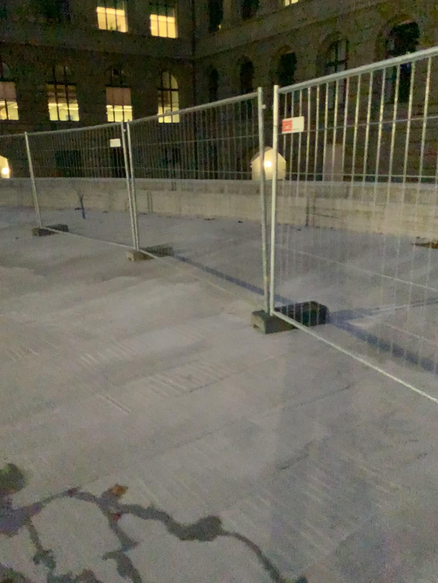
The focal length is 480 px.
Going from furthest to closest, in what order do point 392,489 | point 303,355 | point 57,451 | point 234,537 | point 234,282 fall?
point 234,282, point 303,355, point 57,451, point 392,489, point 234,537

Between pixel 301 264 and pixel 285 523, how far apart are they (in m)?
2.09

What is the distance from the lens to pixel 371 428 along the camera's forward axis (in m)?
2.64

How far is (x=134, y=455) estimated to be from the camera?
248cm

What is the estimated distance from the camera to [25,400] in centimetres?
308

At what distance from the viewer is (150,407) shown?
2.96 m

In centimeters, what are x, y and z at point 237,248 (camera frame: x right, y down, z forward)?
(18, -35, 460)

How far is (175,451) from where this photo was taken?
2.52m

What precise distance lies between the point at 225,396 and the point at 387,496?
1.22m

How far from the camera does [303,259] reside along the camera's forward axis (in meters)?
3.65

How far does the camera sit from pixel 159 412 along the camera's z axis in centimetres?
291

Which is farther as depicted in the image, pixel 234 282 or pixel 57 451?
pixel 234 282

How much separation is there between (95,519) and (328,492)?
1.03 meters

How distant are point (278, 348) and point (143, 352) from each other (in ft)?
3.49

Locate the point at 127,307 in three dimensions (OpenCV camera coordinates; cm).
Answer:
(-90, 22, 481)

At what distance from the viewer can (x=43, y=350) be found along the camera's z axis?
387 cm

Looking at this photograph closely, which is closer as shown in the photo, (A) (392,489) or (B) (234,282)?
(A) (392,489)

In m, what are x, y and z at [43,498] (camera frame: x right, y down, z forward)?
(-0.79, 0.97, 2.18)

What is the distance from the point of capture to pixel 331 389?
311cm

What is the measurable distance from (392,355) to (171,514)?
2.20 metres

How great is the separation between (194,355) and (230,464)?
4.60ft

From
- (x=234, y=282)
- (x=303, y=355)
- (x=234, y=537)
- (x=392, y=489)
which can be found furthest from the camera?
(x=234, y=282)

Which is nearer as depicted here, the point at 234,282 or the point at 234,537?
the point at 234,537
